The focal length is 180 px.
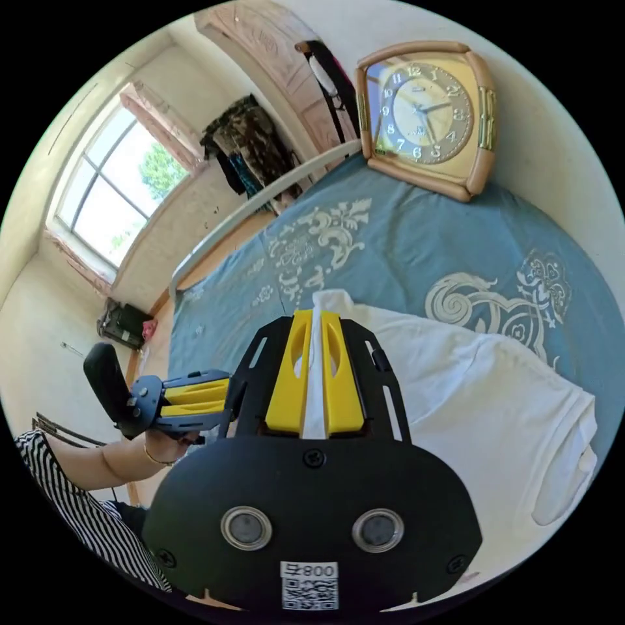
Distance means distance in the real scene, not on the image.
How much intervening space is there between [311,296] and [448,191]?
1.191 feet

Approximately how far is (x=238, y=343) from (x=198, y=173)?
108.90 inches

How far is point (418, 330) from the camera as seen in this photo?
0.680 ft

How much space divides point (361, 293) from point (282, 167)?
176.7 centimetres

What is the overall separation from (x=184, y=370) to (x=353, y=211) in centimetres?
58.8

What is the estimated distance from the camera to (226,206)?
2.228 metres

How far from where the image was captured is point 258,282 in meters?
0.417

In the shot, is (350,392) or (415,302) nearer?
(350,392)

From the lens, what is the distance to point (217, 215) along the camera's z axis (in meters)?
2.286

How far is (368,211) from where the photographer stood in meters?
0.356

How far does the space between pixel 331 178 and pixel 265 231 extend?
0.279 m

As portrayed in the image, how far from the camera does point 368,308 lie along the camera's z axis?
0.841 feet

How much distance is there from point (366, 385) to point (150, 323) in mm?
4064

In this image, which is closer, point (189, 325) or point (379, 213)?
point (379, 213)

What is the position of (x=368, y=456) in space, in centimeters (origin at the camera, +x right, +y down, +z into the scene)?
(1.6, 4.1, 4.4)

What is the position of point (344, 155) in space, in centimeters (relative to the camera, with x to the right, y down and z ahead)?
(9.7, -51.7, 44.4)

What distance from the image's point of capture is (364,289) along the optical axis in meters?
0.277

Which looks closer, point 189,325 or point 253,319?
point 253,319

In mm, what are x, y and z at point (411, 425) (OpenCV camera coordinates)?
(105, 114, 160)

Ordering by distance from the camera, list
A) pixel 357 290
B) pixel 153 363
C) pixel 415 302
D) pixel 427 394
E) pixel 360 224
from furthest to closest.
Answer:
pixel 153 363
pixel 360 224
pixel 357 290
pixel 415 302
pixel 427 394

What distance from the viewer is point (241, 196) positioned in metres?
2.187

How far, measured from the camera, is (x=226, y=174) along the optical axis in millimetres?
1619

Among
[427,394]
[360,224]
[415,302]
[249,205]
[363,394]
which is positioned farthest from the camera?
[249,205]
